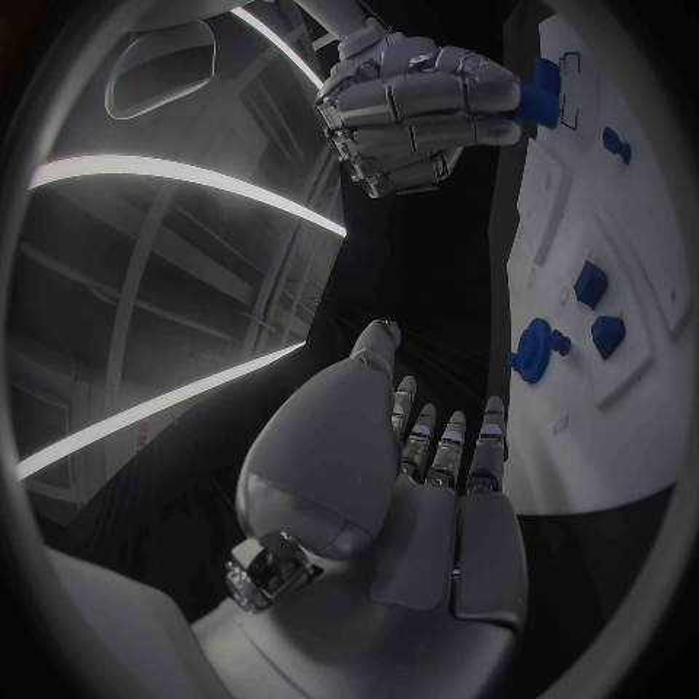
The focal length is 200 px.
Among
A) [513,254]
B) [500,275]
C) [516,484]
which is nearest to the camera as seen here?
[516,484]

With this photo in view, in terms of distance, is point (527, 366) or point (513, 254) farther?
point (513, 254)

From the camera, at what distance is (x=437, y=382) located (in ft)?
3.38

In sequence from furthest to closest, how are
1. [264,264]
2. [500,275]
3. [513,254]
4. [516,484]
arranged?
1. [264,264]
2. [500,275]
3. [513,254]
4. [516,484]

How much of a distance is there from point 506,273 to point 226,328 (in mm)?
2387

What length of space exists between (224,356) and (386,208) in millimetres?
2074

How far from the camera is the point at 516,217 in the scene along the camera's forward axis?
10.54 inches

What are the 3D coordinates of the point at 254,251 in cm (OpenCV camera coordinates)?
(-115.9, -94.4, 205.7)

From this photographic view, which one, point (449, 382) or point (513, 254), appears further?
point (449, 382)

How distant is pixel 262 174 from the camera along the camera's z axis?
6.149ft

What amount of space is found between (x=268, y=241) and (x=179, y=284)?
1123 mm

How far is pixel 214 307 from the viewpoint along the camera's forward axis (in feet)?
5.89

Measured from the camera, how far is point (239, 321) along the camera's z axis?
2.06m

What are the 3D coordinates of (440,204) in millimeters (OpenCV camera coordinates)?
(526, -696, 983)

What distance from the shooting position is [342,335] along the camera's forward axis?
137.4 centimetres

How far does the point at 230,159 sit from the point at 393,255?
1.96 meters

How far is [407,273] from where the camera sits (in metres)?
1.33

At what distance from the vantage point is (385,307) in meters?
1.42

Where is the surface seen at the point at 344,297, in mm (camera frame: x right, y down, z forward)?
(-60, -335, 1536)

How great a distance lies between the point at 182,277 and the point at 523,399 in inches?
91.31

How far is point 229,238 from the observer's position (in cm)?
178.5

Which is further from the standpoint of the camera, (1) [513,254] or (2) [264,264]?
(2) [264,264]

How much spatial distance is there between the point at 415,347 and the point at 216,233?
2127mm
